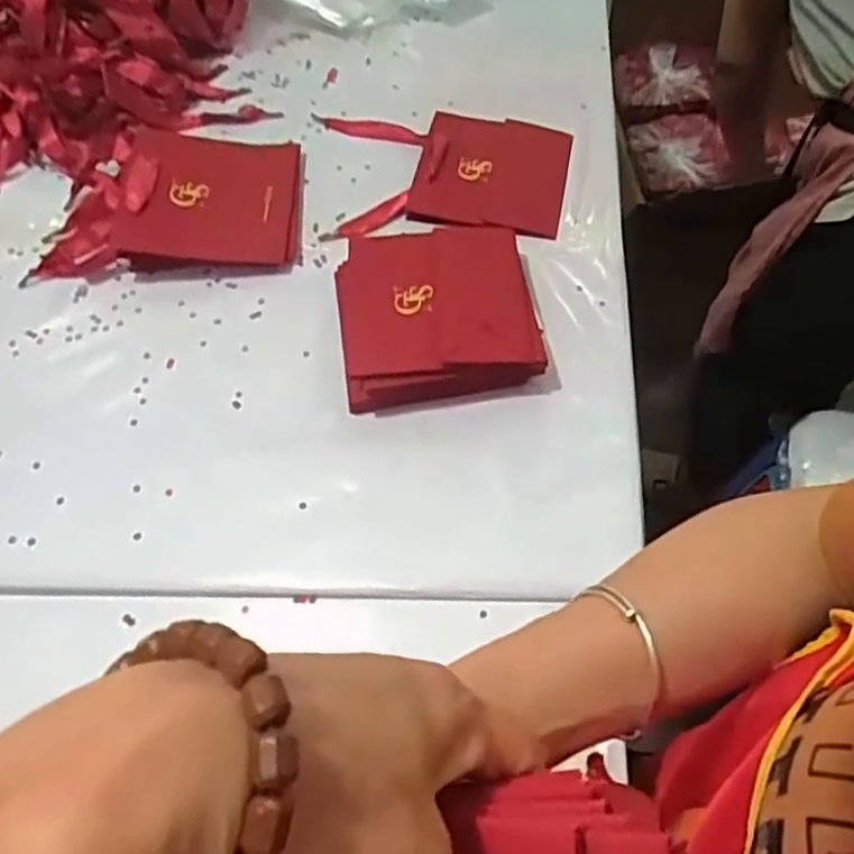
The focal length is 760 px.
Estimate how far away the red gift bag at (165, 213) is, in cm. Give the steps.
Endpoints: (29, 272), (295, 260)
Real size ≈ 23.6 cm
Apparent size = √((295 - 29)² + (272 - 260)²) = 266 px
Depth = focal length × real size / apparent size = 760 × 23.6 / 266 = 67.4 cm
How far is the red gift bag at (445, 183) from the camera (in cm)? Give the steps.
Endpoints: (338, 132), (570, 134)
Real size ≈ 21.8 cm
Apparent size = √((570 - 338)² + (134 - 132)²) = 232 px
Depth = focal length × real size / apparent size = 760 × 21.8 / 232 = 71.4 cm
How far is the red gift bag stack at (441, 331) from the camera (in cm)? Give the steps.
Endpoints: (341, 334), (534, 302)
Real size ≈ 15.8 cm
Apparent size = √((534 - 341)² + (334 - 302)²) = 196 px
Depth = focal length × real size / apparent size = 760 × 15.8 / 196 = 61.3 cm
